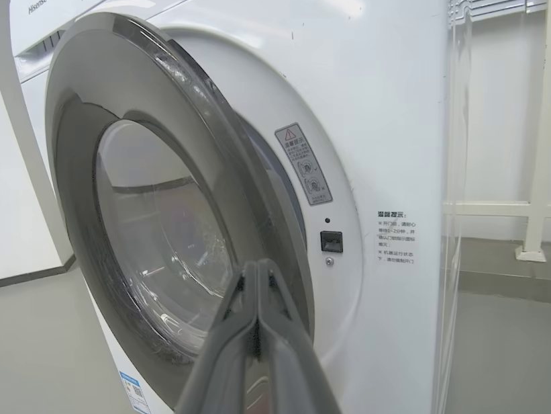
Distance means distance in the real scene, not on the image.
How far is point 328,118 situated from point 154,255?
34.8cm

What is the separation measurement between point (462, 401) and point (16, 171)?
64.46 inches

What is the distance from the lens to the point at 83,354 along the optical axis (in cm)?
91.0

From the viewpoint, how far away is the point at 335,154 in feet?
0.985

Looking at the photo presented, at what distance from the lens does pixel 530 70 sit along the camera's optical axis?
0.911 meters

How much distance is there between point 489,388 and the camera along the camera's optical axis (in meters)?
0.676

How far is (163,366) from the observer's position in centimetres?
46.3

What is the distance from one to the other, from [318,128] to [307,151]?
0.083 ft

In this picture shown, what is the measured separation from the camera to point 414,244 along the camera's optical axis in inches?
11.09

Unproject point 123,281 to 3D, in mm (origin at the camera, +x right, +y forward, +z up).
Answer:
(-241, 500, -118)

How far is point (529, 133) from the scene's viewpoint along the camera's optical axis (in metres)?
0.957

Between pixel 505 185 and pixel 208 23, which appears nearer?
pixel 208 23

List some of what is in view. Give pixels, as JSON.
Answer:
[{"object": "washing machine door", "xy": [86, 143]}]

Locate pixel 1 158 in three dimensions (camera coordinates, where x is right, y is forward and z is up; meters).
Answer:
(-1.101, 1.217, 0.195)

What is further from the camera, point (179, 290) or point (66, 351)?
point (66, 351)

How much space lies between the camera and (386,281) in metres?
0.303

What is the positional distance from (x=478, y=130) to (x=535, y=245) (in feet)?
1.192

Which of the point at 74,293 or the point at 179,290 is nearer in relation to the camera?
the point at 179,290
